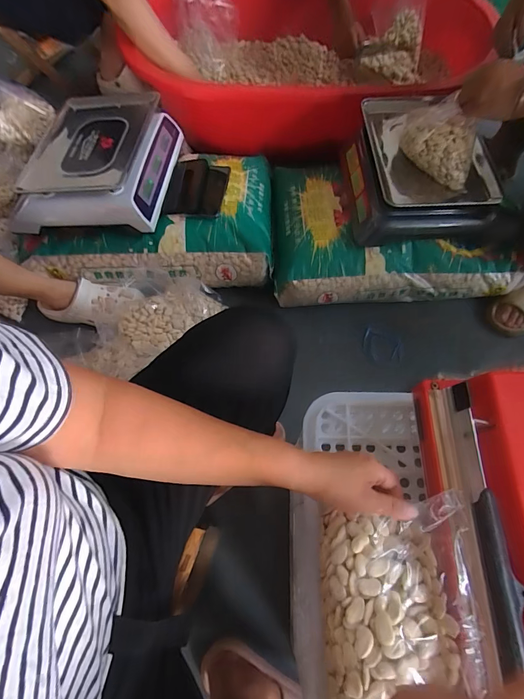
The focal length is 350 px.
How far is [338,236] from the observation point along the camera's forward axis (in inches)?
32.27

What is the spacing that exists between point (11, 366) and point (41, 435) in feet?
0.194

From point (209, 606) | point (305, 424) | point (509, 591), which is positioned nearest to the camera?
point (509, 591)

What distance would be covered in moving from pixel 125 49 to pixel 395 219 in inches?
29.39

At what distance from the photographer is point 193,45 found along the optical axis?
1059 millimetres

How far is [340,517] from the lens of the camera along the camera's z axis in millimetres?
361

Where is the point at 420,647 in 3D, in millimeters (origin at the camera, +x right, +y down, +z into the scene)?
(145, 272, 294)

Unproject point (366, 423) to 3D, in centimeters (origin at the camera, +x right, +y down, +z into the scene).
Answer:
(14.0, 10.0, 45.5)

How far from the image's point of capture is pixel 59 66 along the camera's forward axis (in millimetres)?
1248

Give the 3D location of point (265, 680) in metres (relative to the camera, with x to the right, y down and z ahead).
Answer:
(0.007, 0.534, 0.527)

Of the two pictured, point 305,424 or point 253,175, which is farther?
point 253,175

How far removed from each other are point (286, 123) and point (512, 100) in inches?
20.57

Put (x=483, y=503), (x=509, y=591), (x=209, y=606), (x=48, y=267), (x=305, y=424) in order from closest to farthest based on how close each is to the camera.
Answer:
1. (x=509, y=591)
2. (x=483, y=503)
3. (x=305, y=424)
4. (x=209, y=606)
5. (x=48, y=267)

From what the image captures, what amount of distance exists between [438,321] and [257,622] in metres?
0.739

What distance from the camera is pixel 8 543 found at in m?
0.199

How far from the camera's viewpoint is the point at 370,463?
0.347m

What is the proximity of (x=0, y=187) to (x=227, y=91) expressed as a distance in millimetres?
643

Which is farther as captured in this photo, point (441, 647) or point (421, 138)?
point (421, 138)

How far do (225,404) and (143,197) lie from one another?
58.1cm

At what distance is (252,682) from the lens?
0.510 m

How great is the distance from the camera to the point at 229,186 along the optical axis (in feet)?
2.798

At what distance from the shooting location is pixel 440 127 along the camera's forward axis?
665mm
